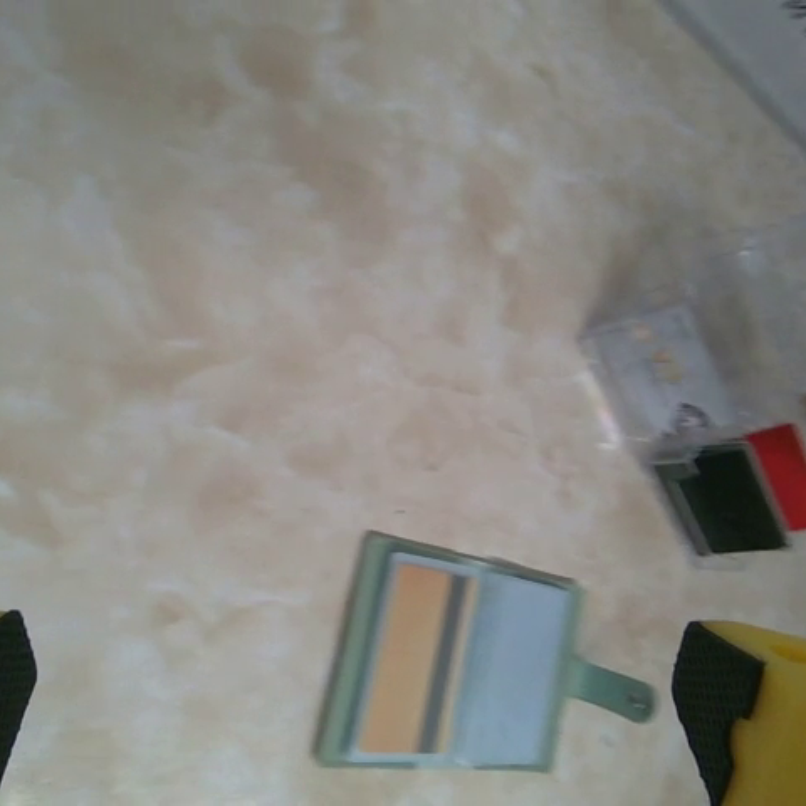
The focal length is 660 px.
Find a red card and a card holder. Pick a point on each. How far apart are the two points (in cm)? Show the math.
Red card: at (793, 476), depth ≈ 40.6 cm
Card holder: at (460, 655), depth ≈ 33.1 cm
Offset in the image plane ≈ 23.5 cm
Depth offset = 40.6 - 33.1 = 7.5 cm
Straight-line distance = √(offset in the image plane² + depth offset²) = √(23.5² + 7.5²) = 24.7 cm
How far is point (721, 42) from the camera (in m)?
0.494
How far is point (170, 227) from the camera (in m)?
0.264
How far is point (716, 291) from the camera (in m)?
0.389
